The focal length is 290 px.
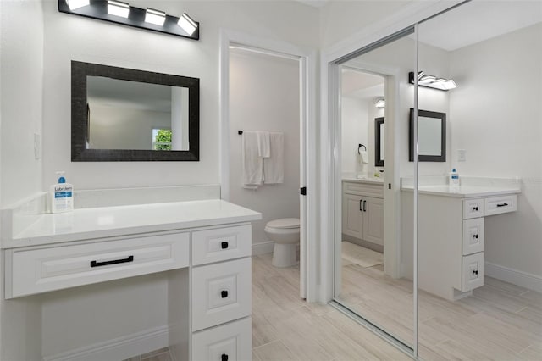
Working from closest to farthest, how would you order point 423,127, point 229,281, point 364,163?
point 229,281 < point 423,127 < point 364,163

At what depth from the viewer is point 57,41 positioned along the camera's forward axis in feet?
5.05

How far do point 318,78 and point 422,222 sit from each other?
1340mm

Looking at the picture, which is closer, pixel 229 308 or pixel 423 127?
pixel 229 308

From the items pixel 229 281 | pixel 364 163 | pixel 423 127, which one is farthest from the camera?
pixel 364 163

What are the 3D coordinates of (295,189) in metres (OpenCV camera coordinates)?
(0.32, 0.12, 3.85)

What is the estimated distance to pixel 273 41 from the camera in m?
2.16

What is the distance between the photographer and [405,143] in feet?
5.91

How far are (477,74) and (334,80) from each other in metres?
1.03

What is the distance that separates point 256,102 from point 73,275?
284 cm

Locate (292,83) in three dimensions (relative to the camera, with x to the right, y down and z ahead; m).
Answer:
(0.28, -1.26, 3.80)

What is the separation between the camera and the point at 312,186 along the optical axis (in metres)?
2.34

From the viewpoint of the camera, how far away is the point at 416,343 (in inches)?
67.0

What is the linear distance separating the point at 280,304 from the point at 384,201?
3.81ft

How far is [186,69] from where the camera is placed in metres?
1.85

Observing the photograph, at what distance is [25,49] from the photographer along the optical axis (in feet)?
3.97

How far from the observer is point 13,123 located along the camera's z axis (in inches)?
41.9

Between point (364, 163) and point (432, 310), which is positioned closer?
point (432, 310)

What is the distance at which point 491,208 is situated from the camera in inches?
58.4

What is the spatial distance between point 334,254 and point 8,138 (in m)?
2.13

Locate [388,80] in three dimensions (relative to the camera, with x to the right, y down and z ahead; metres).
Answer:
(0.77, -0.65, 1.92)

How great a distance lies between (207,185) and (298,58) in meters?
1.27

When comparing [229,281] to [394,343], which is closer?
[229,281]
